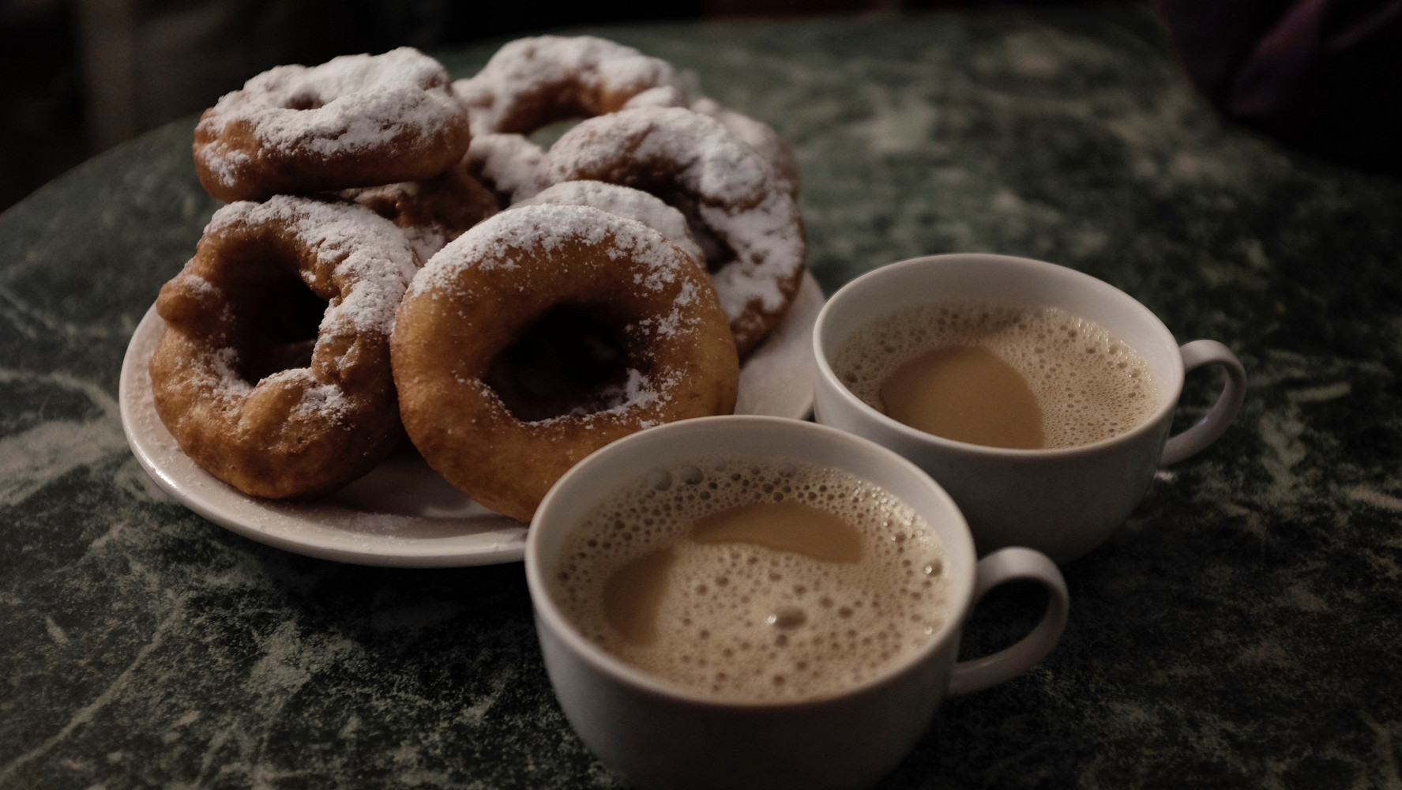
Does the donut at (520, 298) measure less than 1.8 inches from side to side? Write 1 for yes and 0 for no. -> 0
Before I do anything, I need to know how wide the white coffee cup at (1024, 477) is. (Unit: inches) -> 3.8 inches
I'd like the real length of the cup rim at (680, 692), please. (Unit: inches) -> 3.6 inches
narrower than 5 inches, the stack of donut at (470, 267)? Write 1 for yes and 0 for no. -> 0
